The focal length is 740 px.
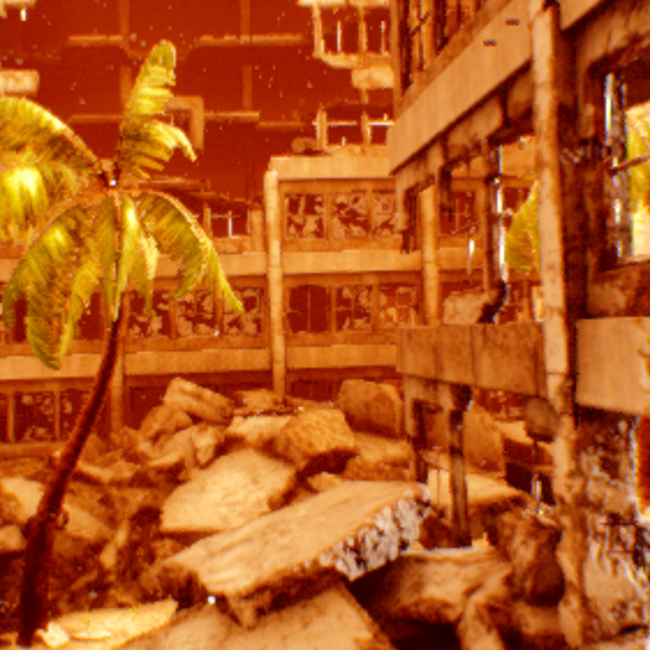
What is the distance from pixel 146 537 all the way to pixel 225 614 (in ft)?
26.7

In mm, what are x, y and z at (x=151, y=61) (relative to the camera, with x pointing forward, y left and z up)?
(11274, 2754, 4137)

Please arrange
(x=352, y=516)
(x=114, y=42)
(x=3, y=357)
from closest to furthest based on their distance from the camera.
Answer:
(x=352, y=516), (x=3, y=357), (x=114, y=42)

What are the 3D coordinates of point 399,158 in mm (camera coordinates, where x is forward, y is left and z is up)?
(10693, -1006, 2399)

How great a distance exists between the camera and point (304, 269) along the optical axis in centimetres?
2344

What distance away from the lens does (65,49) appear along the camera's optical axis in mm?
27449

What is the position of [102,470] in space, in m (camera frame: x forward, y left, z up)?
(16.77, 5.20, -3.35)

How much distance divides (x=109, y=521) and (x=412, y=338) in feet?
28.6

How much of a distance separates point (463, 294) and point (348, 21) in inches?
801

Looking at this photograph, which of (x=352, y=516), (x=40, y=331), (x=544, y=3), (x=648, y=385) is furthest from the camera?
(x=40, y=331)

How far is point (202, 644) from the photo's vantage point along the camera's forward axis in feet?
24.4

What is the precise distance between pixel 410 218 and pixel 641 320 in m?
5.88

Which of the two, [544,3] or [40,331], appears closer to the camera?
[544,3]

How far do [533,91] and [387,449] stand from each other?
12.7m

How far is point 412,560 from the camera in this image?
28.0 feet

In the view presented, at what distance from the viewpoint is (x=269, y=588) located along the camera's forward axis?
7734mm

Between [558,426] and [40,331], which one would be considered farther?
[40,331]

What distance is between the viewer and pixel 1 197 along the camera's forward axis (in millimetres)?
9842

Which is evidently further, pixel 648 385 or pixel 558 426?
pixel 558 426

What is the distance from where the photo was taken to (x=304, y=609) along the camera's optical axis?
7.64 m

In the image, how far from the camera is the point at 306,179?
2350 cm

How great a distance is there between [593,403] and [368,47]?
2607cm

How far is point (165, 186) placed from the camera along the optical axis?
22824 mm
